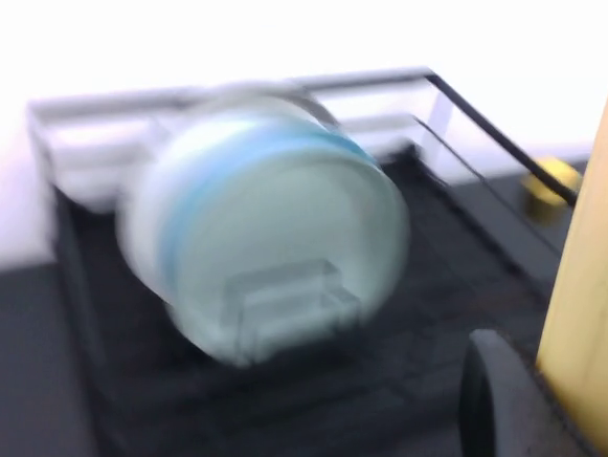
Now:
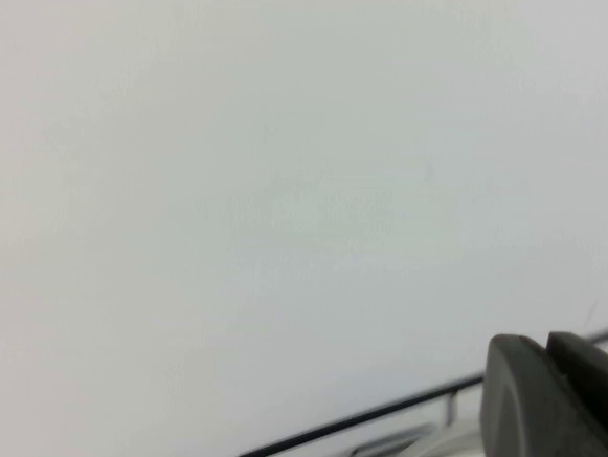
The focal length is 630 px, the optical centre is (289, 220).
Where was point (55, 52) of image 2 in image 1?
out of view
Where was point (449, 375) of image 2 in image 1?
[268, 82]
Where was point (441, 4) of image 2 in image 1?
out of view
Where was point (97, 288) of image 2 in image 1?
out of view
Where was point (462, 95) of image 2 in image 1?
out of view
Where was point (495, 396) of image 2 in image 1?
on the gripper
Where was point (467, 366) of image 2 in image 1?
[286, 76]
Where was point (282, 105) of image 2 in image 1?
out of view
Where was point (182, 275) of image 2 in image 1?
out of view
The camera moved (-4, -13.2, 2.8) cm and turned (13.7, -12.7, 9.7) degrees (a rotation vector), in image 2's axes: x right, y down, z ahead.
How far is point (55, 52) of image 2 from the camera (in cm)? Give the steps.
Match in image 1: out of view, so can't triangulate
Depth ≈ 35.3 cm
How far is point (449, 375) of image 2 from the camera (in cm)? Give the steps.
Match in image 1: (268, 82)
Lens distortion: small
With the camera's turn undone = (268, 82) rotated by (-13.7, 12.7, -9.7) degrees = (398, 227)
Disparity in y = 227 − 375 = -148 px
Pixels from centre = 227 − 220 = 7 px
Depth = (focal length × move down − pixels from centre × move ahead) / disparity = (630 × (-13.2) − 7 × 2.8) / (-148) = (-8316 − 19.6) / (-148) = -8335.6 / (-148) = 56.3 cm
